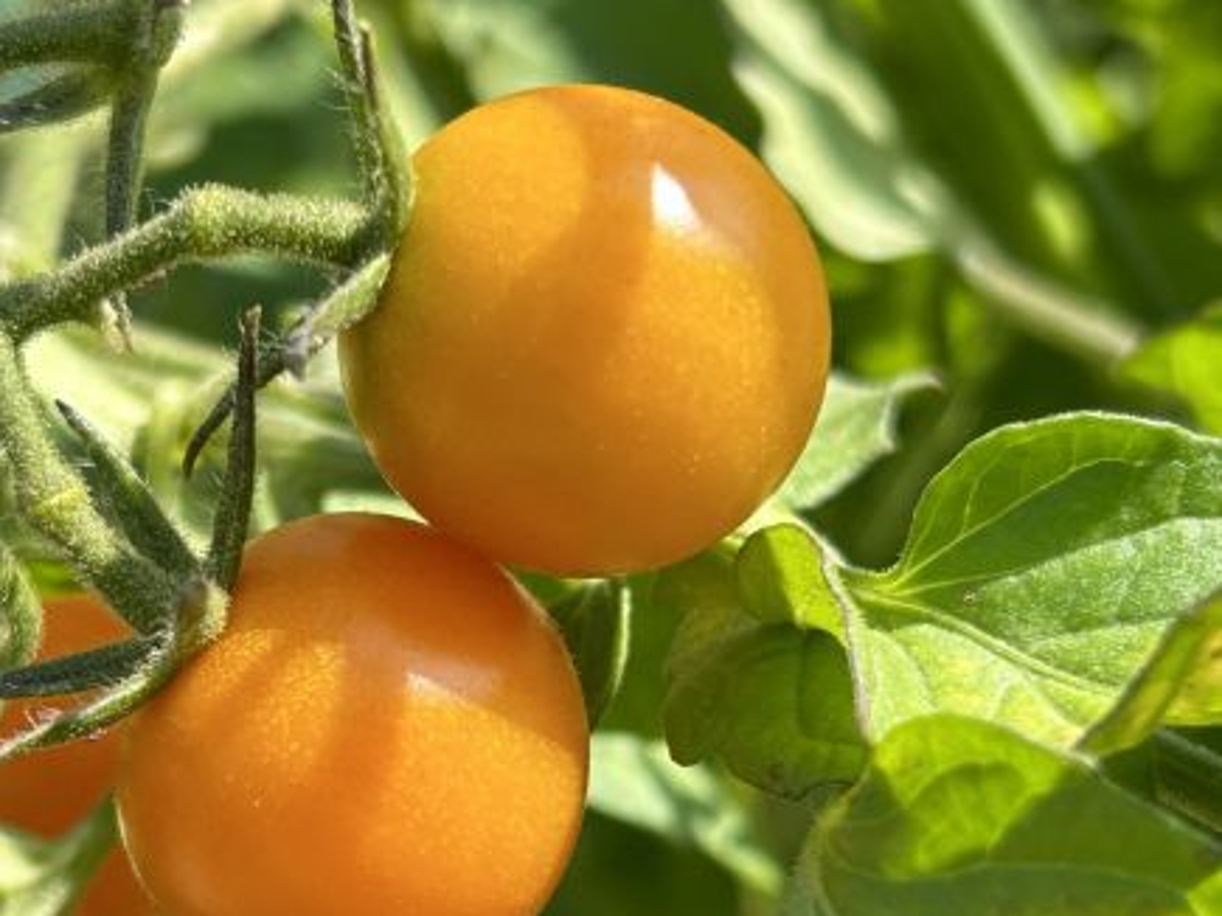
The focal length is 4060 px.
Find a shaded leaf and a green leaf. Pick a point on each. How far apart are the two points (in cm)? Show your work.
Shaded leaf: pixel (678, 807), depth: about 27.8 cm
Green leaf: pixel (762, 703), depth: about 22.4 cm
Offset across the image: about 0.8 cm
Depth offset = 27.8 - 22.4 = 5.4 cm
Straight-line distance = sqrt(offset across the image^2 + depth offset^2) = sqrt(0.8^2 + 5.4^2) = 5.5 cm
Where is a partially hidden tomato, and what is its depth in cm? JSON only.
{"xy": [588, 332], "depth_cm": 20.3}
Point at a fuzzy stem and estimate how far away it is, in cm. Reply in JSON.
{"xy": [186, 243], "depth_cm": 20.0}
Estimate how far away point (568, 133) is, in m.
0.20
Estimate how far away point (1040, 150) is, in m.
0.32
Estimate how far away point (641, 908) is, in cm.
32.5
